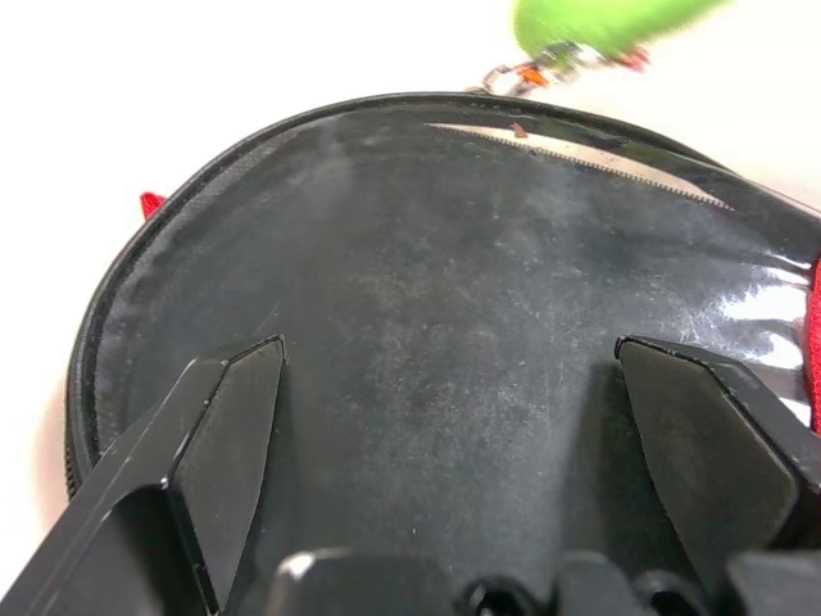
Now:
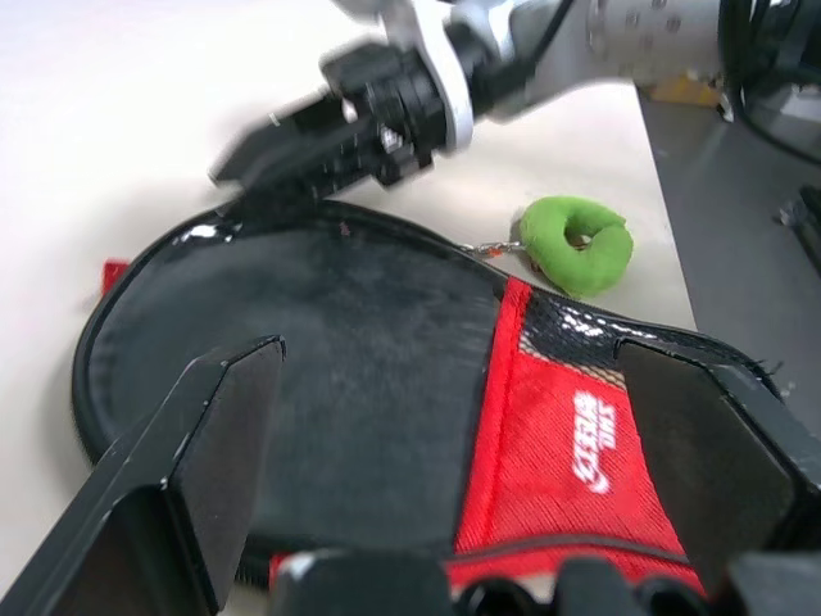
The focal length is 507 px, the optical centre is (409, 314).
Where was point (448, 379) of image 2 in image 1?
hidden
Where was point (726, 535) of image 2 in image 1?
on the gripper
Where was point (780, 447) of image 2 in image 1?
on the gripper
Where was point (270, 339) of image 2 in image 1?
on the gripper
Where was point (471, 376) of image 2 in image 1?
hidden
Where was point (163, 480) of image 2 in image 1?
on the gripper
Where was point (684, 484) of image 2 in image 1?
on the gripper
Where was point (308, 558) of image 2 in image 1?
on the gripper
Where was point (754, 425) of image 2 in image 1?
on the gripper
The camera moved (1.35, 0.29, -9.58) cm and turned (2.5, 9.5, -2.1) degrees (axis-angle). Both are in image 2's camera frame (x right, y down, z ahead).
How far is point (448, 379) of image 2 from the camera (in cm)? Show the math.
In image 1: hidden, so can't triangulate
Estimated depth ≈ 23.7 cm
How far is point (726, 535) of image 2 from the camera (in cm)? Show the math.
In image 1: it moves with the camera, so can't triangulate
Estimated depth ≈ 7.0 cm
